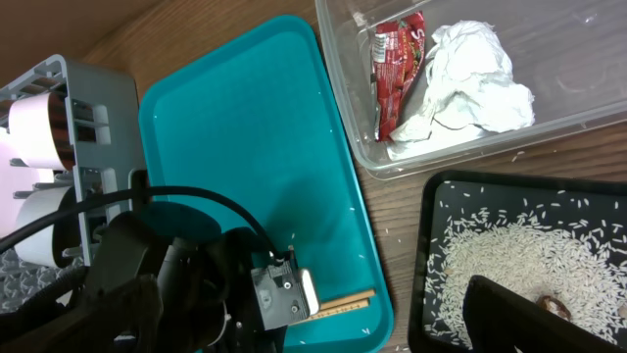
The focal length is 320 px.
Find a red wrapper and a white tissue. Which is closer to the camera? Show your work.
Red wrapper: at (399, 34), depth ≈ 33.1 cm
White tissue: at (473, 94), depth ≈ 29.4 cm
Comparison: 29.4 < 33.1
Closer to the camera: white tissue
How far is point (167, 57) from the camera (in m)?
0.495
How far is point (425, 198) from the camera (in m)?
0.333
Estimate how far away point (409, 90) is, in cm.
32.6
